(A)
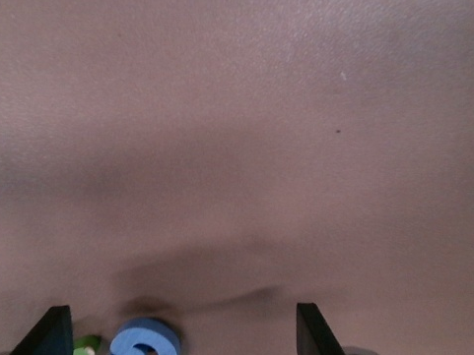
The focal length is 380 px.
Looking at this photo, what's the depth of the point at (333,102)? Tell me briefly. I'd estimate 15.4 centimeters.
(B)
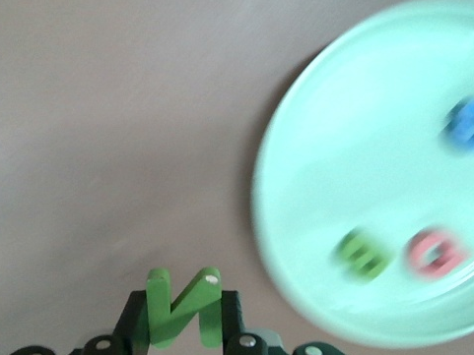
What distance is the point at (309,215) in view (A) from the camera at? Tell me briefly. 16.4 centimeters or so.
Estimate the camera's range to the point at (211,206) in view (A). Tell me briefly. The camera is 16.1 centimeters from the point at (211,206) in view (A).
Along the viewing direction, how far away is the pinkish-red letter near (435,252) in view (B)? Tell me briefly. 25.0 centimeters, roughly.
